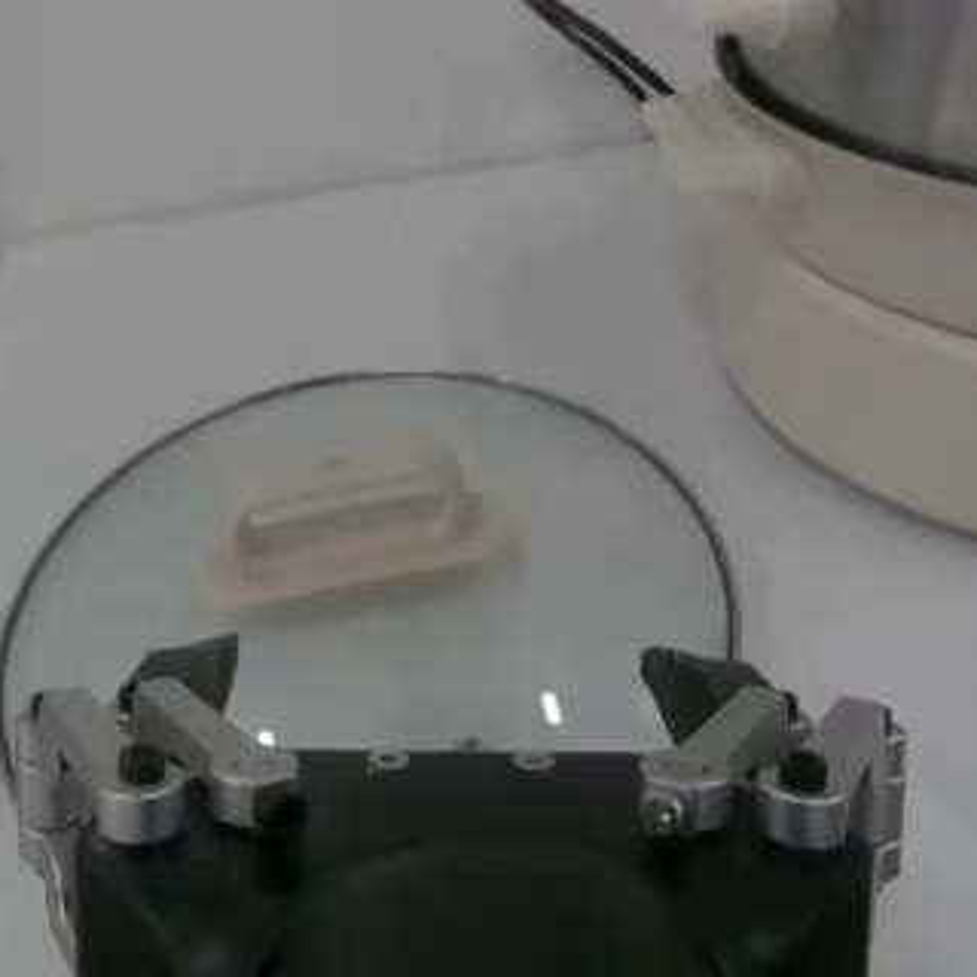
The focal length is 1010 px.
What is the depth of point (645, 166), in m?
0.656
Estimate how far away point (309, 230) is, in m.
0.629
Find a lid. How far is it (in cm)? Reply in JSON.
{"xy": [450, 551], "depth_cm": 36.4}
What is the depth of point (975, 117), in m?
0.299
